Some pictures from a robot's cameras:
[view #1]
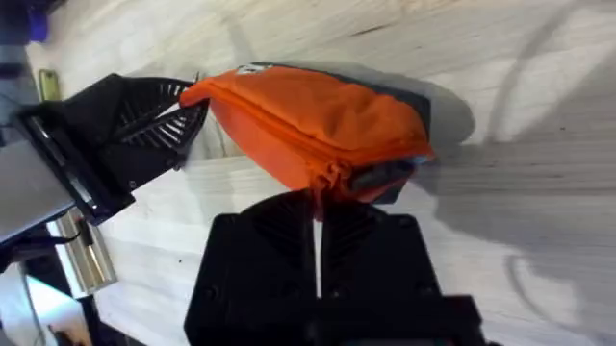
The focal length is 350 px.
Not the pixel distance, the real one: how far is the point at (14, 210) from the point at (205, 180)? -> about 221 mm
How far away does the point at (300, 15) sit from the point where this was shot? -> about 316 mm
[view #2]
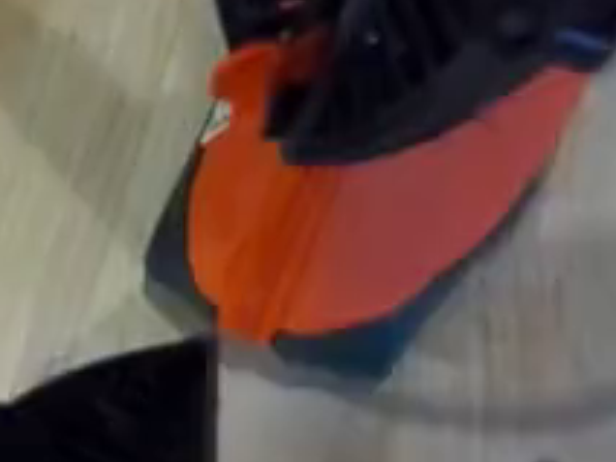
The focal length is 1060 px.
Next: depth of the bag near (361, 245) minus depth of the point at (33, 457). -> about 125 mm
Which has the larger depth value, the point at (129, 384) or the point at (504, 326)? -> the point at (504, 326)
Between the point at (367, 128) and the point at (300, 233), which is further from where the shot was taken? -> the point at (300, 233)
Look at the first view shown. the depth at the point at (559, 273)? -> about 237 mm
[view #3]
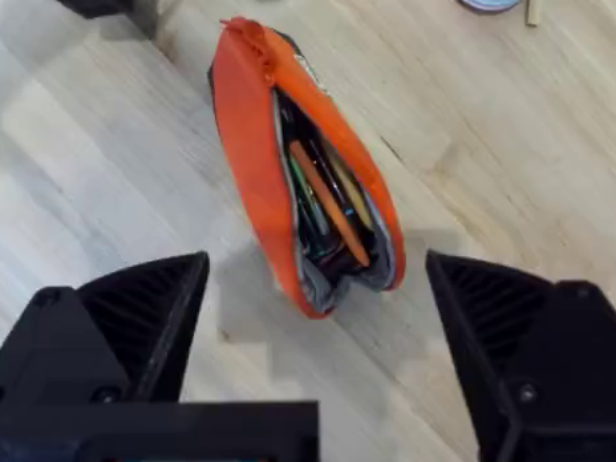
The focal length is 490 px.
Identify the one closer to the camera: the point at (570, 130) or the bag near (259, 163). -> the bag near (259, 163)
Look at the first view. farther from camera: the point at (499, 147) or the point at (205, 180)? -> the point at (205, 180)
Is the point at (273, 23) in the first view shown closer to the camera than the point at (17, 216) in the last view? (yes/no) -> yes
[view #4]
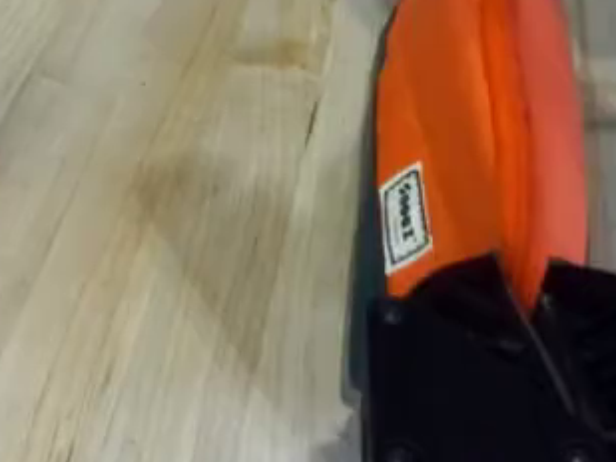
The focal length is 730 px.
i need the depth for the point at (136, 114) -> about 339 mm
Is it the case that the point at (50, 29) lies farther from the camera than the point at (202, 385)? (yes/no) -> yes
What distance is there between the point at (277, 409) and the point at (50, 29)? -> about 231 mm
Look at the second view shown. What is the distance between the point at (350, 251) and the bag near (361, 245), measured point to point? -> about 4 mm
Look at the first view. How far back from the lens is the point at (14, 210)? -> about 249 mm
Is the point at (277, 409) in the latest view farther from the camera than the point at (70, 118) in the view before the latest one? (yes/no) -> no
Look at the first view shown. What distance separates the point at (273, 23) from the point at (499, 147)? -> about 227 mm
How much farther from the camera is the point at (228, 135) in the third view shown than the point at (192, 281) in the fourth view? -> 68 mm
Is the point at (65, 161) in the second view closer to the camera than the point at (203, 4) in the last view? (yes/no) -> yes
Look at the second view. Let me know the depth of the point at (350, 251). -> about 262 mm
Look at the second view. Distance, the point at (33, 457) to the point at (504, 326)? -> about 202 mm
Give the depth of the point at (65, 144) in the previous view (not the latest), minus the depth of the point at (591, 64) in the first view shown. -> 197 mm
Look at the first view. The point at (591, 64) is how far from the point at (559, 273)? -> about 135 mm
